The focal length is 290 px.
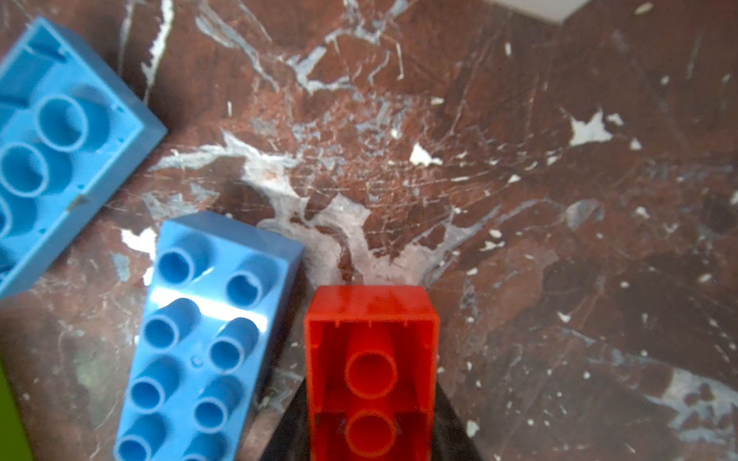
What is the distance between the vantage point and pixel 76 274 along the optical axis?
0.090 m

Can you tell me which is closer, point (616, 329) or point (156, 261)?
point (156, 261)

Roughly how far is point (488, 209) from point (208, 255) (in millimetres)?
79

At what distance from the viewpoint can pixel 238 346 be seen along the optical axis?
0.069 m

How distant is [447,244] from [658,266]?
6.8 centimetres

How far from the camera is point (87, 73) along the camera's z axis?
0.075 meters

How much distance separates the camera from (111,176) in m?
0.076

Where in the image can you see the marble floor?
(545, 144)

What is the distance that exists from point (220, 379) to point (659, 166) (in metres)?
0.138

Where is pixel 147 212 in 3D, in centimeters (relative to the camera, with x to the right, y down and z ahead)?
(-6.7, -0.5, 8.7)

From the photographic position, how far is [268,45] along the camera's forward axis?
0.262 feet

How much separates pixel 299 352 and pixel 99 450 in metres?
0.079

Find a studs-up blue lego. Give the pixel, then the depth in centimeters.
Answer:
(205, 344), 7.5 centimeters

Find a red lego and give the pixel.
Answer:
[371, 357]

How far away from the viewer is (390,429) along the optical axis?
79 mm

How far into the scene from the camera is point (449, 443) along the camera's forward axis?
6.5 centimetres

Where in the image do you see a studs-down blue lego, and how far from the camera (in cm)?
(40, 152), 7.3 cm

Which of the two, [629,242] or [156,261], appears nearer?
[156,261]

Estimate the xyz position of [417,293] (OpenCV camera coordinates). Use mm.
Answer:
(14, 17, 85)

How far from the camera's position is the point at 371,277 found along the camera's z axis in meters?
0.092
